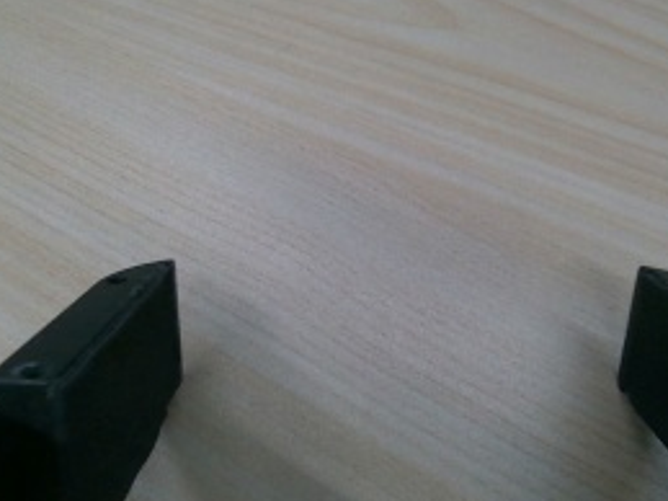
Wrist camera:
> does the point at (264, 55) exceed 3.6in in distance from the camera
Yep
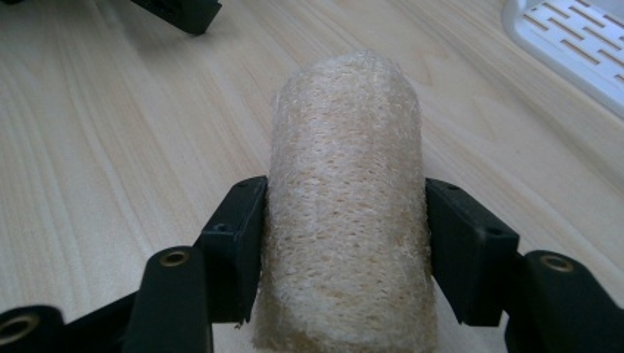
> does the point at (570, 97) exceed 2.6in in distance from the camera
Yep
